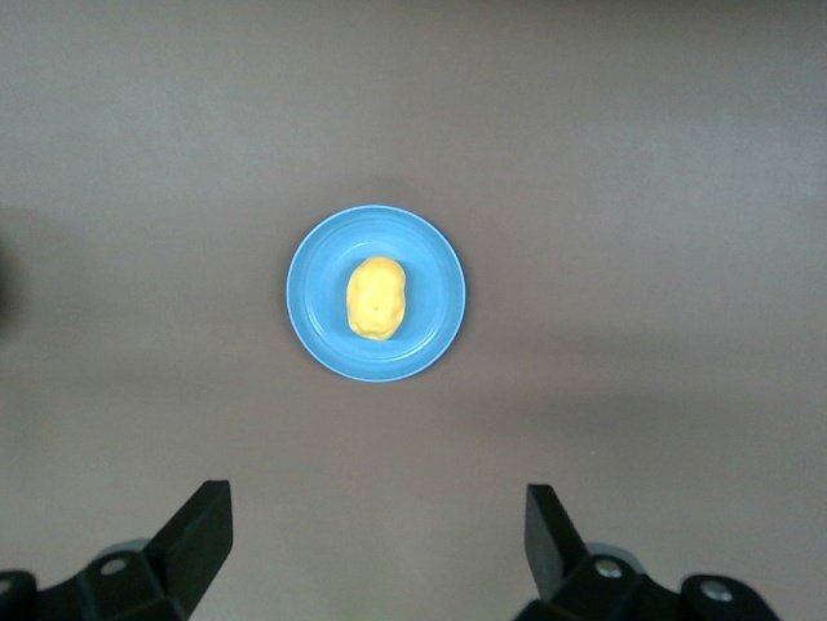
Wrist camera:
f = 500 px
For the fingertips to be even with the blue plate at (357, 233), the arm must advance 41.0 centimeters.
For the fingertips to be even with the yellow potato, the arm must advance 36.8 centimeters.
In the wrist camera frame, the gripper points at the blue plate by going up.
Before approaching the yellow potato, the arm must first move 2.6 centimeters to the left and 5.0 centimeters up.
